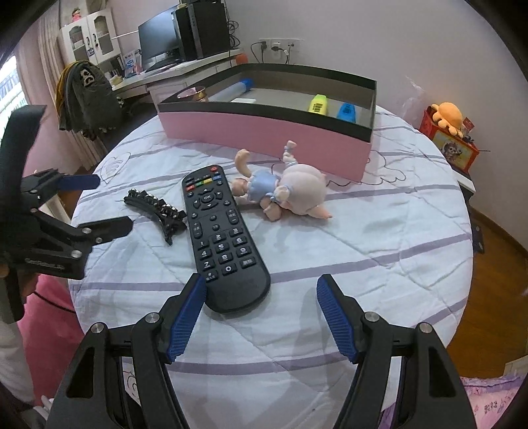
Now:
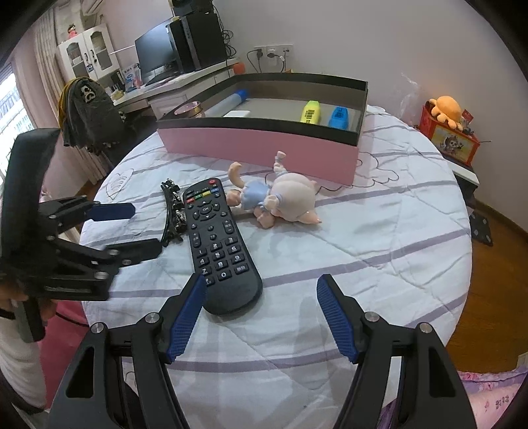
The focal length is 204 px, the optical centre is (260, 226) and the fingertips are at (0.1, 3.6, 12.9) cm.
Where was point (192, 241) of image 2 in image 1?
[192, 231]
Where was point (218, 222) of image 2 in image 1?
[221, 211]
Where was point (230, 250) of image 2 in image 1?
[235, 242]
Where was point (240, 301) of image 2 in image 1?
[246, 298]
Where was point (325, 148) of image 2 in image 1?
[336, 141]
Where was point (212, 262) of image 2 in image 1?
[215, 255]
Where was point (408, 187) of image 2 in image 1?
[415, 188]
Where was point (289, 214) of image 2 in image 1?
[299, 207]
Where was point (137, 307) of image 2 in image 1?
[132, 300]
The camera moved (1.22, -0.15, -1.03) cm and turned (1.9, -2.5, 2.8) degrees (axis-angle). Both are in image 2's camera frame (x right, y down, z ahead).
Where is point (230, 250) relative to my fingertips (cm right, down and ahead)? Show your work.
Same point in image 1: (235, 242)
Lens distortion: small
Corrected for the turn = (235, 242) rotated by (-1.9, 2.5, -2.8) degrees = (245, 250)
Parallax in x = 245 - 230 = 15 px
Pixels from centre = 245 - 260 = -15 px
Depth = (focal length · move right - pixels from centre · move ahead) / parallax = (204 · 1.22 - (-15) · (-1.03)) / 15 = (248.88 - 15.45) / 15 = 233.43 / 15 = 15.6 cm
Right of the camera = (x - centre x) · depth / focal length = (230 - 260) · 15.6 / 204 = -2.3 cm
Down from the camera = (y - centre y) · depth / focal length = (250 - 226) · 15.6 / 204 = 1.8 cm
From the fingertips = (right, down, depth) - fingertips = (-2.3, 1.8, 15.6) - (0.1, 3.6, 12.9) = (-2.4, -1.8, 2.7) cm
Between the fingers? no
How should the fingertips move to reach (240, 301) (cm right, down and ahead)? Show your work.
Same point in image 1: (246, 298)
Lens distortion: small
Corrected for the turn = (246, 298) rotated by (-1.9, 2.5, -2.8) degrees = (259, 306)
Parallax in x = 259 - 240 = 19 px
Pixels from centre = 259 - 260 = -1 px
Depth = (focal length · move right - pixels from centre · move ahead) / parallax = (204 · 1.22 - (-1) · (-1.03)) / 19 = (248.88 - 1.03) / 19 = 247.85 / 19 = 13.0 cm
Right of the camera ≈ -1.4 cm
Down from the camera ≈ 5.1 cm
From the fingertips = (right, down, depth) - fingertips = (-1.4, 5.1, 13.0) - (0.1, 3.6, 12.9) = (-1.5, 1.5, 0.1) cm
Between the fingers? maybe
